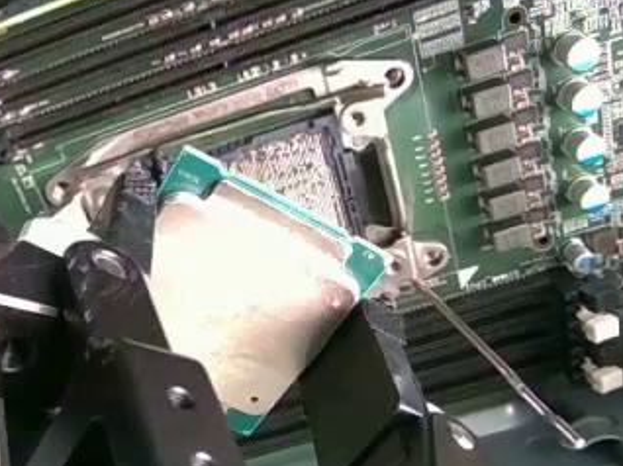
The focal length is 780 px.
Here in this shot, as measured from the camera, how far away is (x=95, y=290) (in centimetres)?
10.8

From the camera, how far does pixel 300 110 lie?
20.9cm

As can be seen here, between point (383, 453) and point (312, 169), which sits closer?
point (383, 453)

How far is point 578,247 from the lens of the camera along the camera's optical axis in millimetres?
239

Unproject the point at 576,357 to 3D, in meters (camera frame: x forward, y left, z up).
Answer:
(0.250, -0.081, -0.039)

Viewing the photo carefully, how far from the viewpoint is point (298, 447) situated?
262 millimetres

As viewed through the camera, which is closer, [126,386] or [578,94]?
[126,386]

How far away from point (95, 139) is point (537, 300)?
0.467ft

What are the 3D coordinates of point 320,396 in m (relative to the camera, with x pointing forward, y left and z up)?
(0.145, -0.002, -0.031)

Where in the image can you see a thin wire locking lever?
(502, 365)

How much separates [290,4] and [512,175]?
7.5cm

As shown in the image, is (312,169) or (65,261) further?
(312,169)

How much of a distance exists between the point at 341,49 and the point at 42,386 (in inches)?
5.06

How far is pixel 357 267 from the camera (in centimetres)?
15.2

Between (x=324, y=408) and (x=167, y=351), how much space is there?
0.055 m

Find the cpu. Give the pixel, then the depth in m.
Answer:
[255, 273], 0.144 m

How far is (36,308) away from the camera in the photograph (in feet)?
0.347

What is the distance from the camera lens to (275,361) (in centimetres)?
14.9

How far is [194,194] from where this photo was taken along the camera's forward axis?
0.465ft
